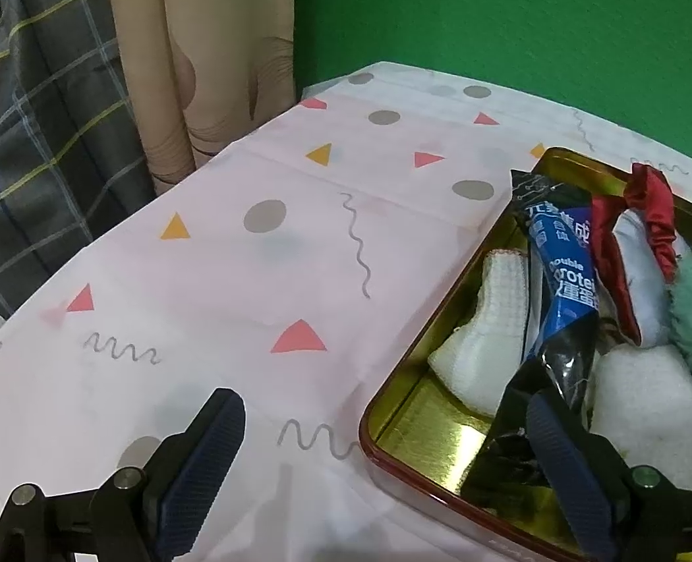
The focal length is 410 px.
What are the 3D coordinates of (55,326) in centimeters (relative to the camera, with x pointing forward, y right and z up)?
(23.8, -21.1, -3.2)

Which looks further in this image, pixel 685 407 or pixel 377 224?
pixel 377 224

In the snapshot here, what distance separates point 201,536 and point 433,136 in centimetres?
34.7

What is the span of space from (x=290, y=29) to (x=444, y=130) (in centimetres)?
29.5

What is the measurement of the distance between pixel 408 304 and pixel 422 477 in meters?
0.115

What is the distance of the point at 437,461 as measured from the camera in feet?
0.545

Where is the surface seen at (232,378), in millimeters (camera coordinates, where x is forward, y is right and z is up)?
(203, -60, -51)

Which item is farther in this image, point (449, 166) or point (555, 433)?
point (449, 166)

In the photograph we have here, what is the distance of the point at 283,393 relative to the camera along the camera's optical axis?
7.68 inches

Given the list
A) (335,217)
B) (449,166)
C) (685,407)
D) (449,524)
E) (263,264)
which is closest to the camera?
(685,407)

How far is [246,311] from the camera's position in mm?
232

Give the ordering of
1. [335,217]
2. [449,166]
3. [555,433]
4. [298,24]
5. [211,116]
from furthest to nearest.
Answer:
[298,24] → [211,116] → [449,166] → [335,217] → [555,433]

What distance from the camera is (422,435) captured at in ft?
0.573

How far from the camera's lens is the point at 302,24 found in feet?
1.789

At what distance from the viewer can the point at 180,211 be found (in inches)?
11.89

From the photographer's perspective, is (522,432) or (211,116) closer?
(522,432)

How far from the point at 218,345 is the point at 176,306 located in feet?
0.148

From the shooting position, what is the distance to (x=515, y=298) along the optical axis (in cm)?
17.7

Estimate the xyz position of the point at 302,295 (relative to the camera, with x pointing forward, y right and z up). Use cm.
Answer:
(23.6, -2.5, -0.8)

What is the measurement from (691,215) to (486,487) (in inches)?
9.07

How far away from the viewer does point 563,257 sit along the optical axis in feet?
0.483

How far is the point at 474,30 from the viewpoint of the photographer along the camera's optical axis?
40.1 centimetres

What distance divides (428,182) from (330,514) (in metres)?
0.238
